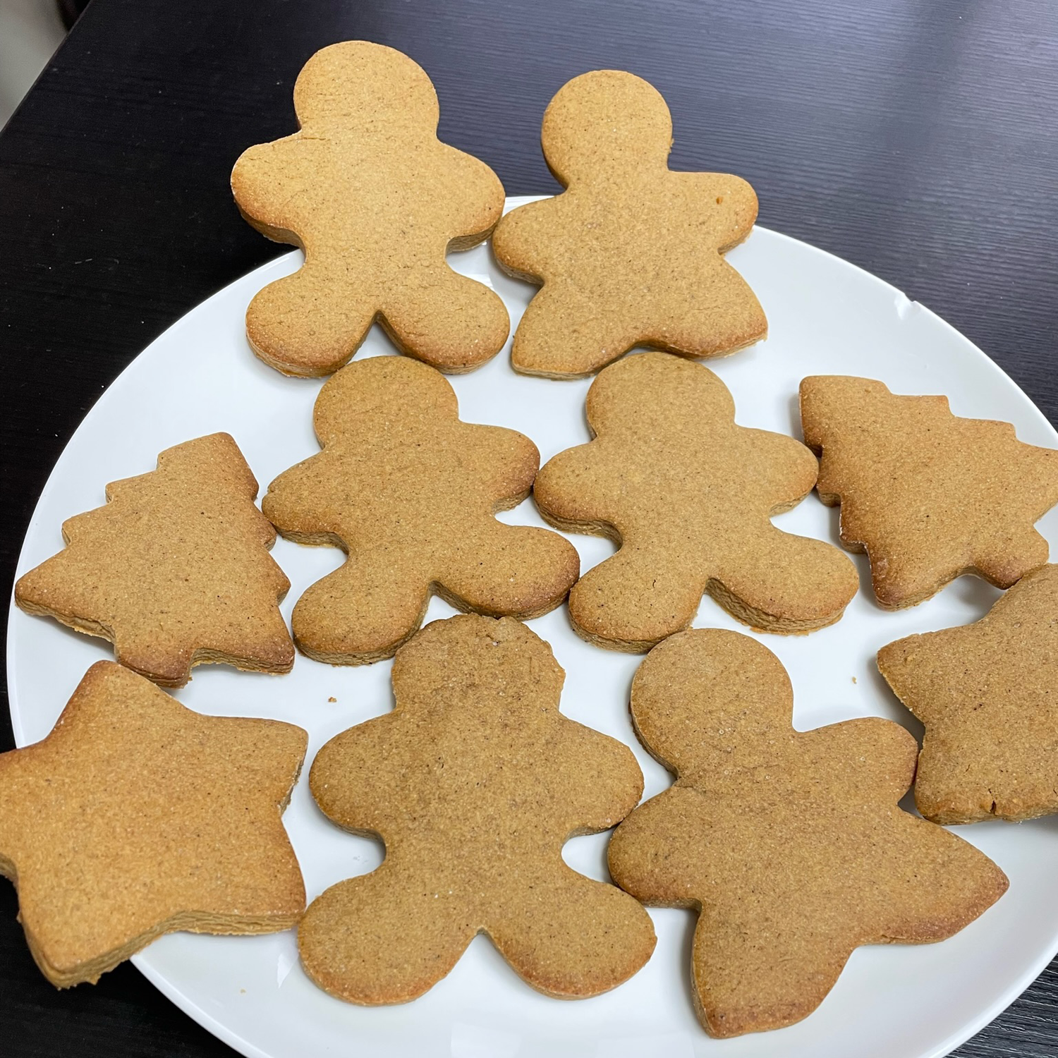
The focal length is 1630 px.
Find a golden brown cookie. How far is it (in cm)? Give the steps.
Position in the image: (781, 835)
Edge pixels: (651, 651), (860, 943)
Apparent span = √((860 - 651)² + (943 - 651)²) = 359 px
Physical span ≈ 8.5 cm
Distance from the camera = focal length × physical span / apparent span = 1630 × 8.5 / 359 = 38.6 cm
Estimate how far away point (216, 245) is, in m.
0.515
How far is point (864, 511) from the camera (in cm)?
43.1
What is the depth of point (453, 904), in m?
0.375
